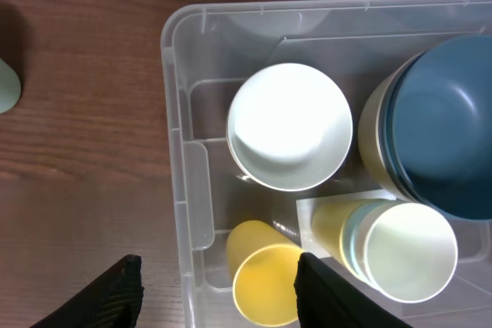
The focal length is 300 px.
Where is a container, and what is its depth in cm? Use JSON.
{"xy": [363, 36], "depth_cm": 26.5}
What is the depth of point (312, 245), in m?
0.35
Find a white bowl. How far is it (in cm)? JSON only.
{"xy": [290, 117], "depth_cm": 32.3}
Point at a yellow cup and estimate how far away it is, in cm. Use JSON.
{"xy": [270, 305], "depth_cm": 23.4}
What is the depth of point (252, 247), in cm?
23.0
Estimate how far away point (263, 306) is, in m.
0.23
